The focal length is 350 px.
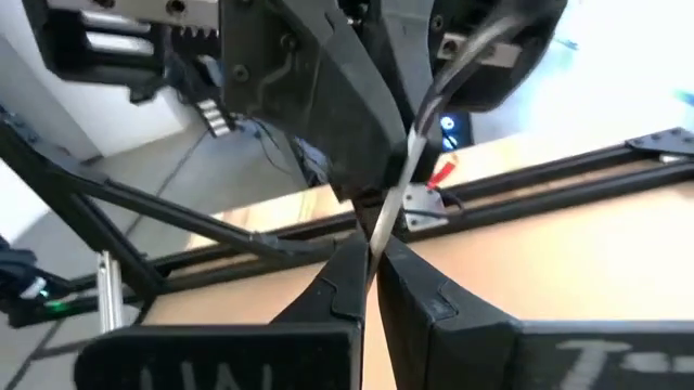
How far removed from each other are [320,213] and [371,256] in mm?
443

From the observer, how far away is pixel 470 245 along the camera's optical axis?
397mm

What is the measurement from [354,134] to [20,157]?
1.486 feet

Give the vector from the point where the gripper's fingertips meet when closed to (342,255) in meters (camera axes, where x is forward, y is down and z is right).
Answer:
(-0.022, -0.003, -0.011)

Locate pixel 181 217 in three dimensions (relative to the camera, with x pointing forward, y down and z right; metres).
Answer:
(0.422, 0.028, -0.197)

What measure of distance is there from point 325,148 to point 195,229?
14.42 inches

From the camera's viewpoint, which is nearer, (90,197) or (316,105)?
(316,105)

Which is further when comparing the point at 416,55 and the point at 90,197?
the point at 90,197

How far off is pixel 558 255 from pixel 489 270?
0.068 meters

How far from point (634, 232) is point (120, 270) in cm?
61.1

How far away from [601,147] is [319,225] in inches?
14.54

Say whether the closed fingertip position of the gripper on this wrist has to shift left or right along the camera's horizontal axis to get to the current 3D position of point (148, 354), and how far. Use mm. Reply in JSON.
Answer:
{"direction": "left", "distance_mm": 29}

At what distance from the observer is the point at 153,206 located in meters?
0.415

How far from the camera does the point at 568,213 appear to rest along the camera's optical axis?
0.384 meters

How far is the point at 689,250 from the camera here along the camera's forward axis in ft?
1.011

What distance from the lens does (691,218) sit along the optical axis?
1.083ft

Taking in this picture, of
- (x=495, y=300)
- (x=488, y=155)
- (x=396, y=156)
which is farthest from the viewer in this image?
(x=488, y=155)

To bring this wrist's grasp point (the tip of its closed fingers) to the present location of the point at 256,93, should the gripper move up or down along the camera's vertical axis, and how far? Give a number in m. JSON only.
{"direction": "up", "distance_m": 0.051}

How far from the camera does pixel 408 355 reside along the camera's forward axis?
0.073 m

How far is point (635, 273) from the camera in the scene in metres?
0.308

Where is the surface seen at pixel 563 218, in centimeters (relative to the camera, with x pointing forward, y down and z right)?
(38.1, 2.6, 23.8)

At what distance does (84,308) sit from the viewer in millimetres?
530

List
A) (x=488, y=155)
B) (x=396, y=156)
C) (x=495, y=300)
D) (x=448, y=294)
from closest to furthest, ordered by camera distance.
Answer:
(x=448, y=294) < (x=396, y=156) < (x=495, y=300) < (x=488, y=155)

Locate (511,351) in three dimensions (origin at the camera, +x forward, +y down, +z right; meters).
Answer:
(0.038, 0.017, 0.018)

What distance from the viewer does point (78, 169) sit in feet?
1.321

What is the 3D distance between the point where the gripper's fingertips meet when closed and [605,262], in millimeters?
321

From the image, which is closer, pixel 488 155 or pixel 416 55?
pixel 416 55
